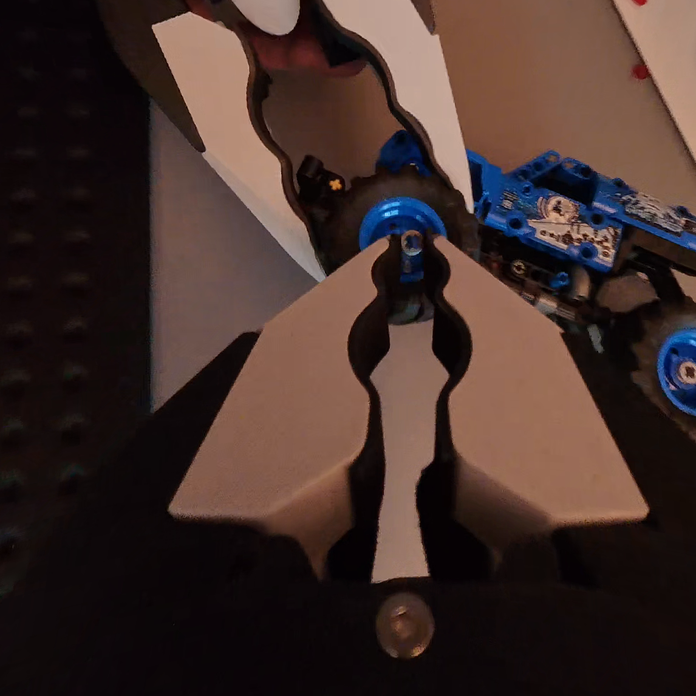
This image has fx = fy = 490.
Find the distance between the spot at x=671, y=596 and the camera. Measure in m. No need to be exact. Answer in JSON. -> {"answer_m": 0.06}
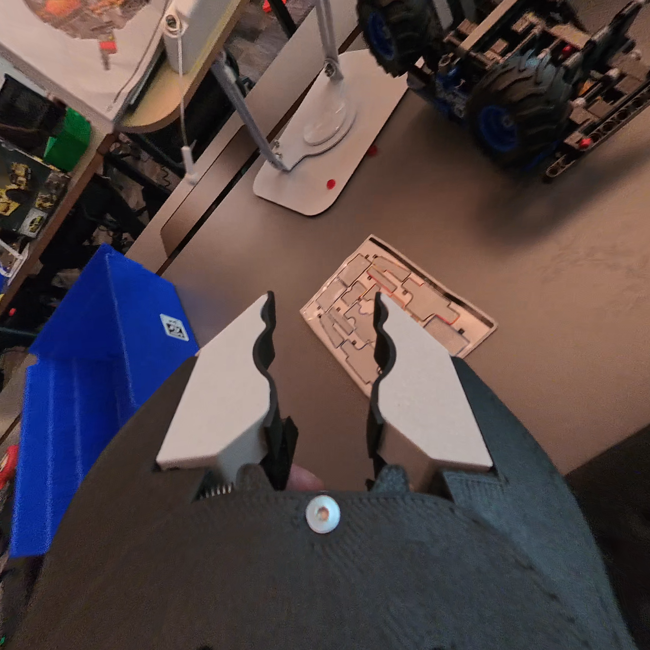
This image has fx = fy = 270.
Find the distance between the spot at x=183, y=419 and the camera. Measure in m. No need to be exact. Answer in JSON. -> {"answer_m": 0.07}
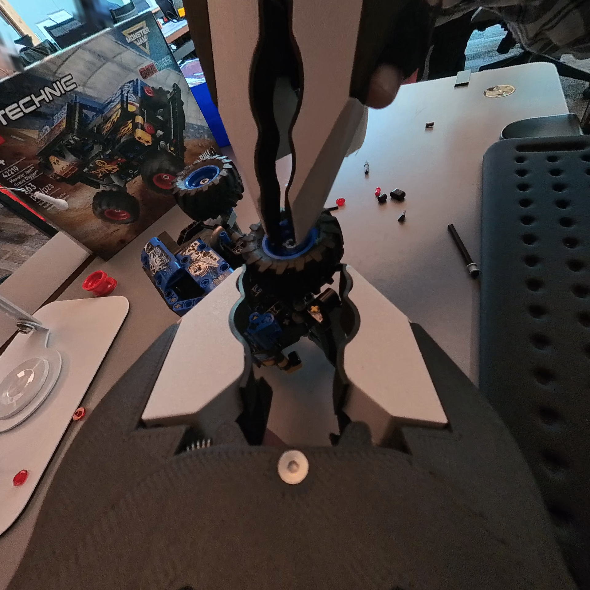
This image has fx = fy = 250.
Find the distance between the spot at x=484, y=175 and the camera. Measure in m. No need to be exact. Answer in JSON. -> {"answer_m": 0.26}
